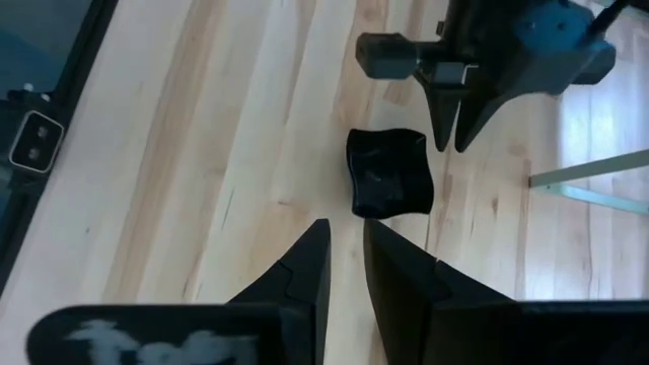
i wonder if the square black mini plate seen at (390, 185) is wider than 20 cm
nope
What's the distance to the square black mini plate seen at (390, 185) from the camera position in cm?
34.4 cm
